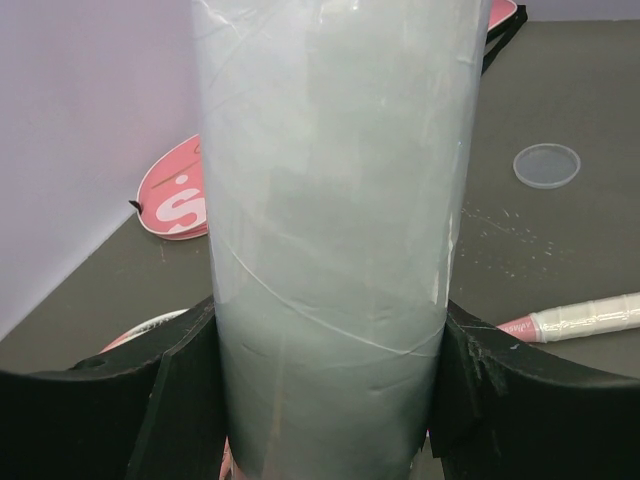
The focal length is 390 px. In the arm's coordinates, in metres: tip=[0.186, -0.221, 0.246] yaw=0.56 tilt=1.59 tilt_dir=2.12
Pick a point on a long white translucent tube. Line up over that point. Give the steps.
Long white translucent tube: pixel (338, 102)
Going straight down, the gripper lands at: (424, 444)
Offset right in the picture ≈ 0.033 m (measured in the arm's xy plane; from this camera angle, the point appears left of the landing spot)
Offset up in the picture ≈ -0.025 m (measured in the arm's xy plane; from this camera angle, the point appears above the landing spot)
Picture right, in the arm's axes = (cos(yaw), sin(yaw)) = (cos(0.56), sin(0.56)) = (0.847, 0.531)
Picture up, in the arm's axes = (-sin(yaw), cos(yaw)) = (-0.531, 0.847)
Move = offset right × picture right + offset up × picture up = 0.033 × (0.847, 0.531) + (-0.025) × (-0.531, 0.847) = (0.041, -0.004) m
New position = tip + move = (0.186, -0.221) + (0.041, -0.004) = (0.227, -0.225) m
Distance to move = √(0.041² + (-0.004)²) = 0.041 m
Lined up to begin with (within 0.02 m)? 0.041 ≥ 0.02, so no
